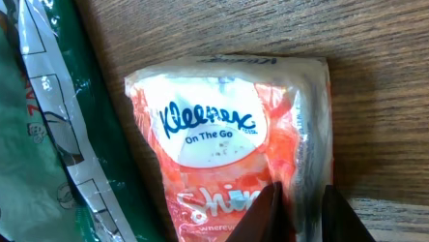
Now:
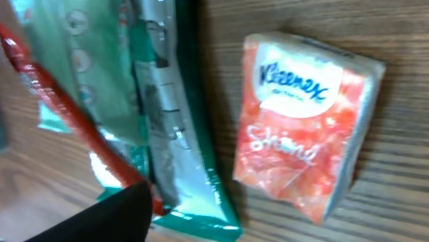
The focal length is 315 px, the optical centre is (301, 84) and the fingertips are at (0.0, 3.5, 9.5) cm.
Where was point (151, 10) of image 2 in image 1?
[43, 99]
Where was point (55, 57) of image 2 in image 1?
out of view
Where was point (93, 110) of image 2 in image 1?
out of view
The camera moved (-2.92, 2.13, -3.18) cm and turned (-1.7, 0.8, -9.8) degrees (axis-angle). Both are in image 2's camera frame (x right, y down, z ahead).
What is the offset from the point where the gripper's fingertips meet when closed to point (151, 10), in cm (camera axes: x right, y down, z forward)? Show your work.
Match in image 1: (43, 99)
Lens distortion: small
With the camera's turn undone = (43, 99) rotated by (1.7, -0.8, 9.8) degrees = (37, 45)
Parallax in x = 37 - 151 = -114 px
Pixels from centre = 37 - 301 = -264 px
Depth = (focal length × move right - pixels from centre × move ahead) / parallax = (315 × (-2.92) - (-264) × (-3.18)) / (-114) = (-919.8 - 839.52) / (-114) = -1759.32 / (-114) = 15.4 cm
Right of the camera = (x - centre x) × depth / focal length = (151 - 301) × 15.4 / 315 = -7.3 cm
Down from the camera = (y - centre y) × depth / focal length = (10 - 84) × 15.4 / 315 = -3.6 cm
Offset = (right, down, depth) - fingertips = (-7.3, -3.6, 15.4) - (0.0, 3.5, 9.5) = (-7.3, -7.1, 5.9) cm
Would the fingertips close on that exact spot? no
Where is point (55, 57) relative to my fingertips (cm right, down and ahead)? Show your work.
Match in image 1: out of view, so can't triangulate
Depth by eye ≈ 15.6 cm
Right of the camera ≈ -12.4 cm
Down from the camera ≈ -1.4 cm
Offset = (right, down, depth) - fingertips = (-12.4, -1.4, 15.6) - (0.0, 3.5, 9.5) = (-12.4, -4.9, 6.1) cm
Would the fingertips close on that exact spot? no
